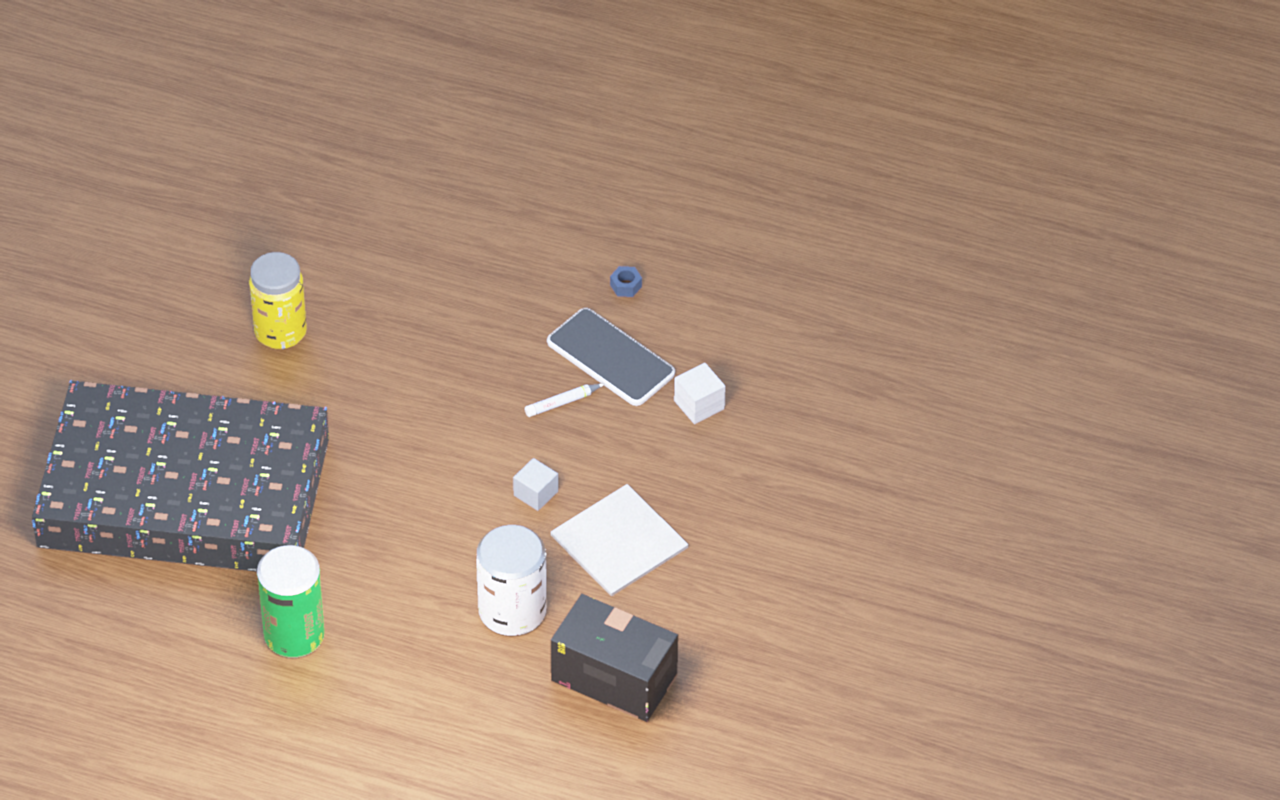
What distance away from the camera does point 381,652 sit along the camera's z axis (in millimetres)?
4620

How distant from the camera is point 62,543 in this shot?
469.4cm

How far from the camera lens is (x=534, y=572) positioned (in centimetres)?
455.9

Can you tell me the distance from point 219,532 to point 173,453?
4.93 inches

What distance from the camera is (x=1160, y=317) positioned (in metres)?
4.933

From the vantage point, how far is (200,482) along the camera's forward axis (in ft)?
15.406

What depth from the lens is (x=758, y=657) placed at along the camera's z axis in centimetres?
461.9

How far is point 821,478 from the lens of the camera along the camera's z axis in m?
4.778

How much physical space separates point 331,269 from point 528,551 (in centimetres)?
56.5

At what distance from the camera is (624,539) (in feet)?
15.462

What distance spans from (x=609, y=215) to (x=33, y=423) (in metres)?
0.728

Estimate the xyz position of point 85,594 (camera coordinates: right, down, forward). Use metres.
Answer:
(-0.610, 0.214, 4.667)

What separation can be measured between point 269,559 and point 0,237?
68.1 centimetres

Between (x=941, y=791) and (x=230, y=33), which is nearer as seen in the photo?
(x=941, y=791)

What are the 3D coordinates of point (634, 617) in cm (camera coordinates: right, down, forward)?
(-0.6, 23.4, 455.7)

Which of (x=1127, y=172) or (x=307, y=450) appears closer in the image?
(x=307, y=450)

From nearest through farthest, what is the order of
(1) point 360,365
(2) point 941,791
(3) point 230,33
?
(2) point 941,791 < (1) point 360,365 < (3) point 230,33
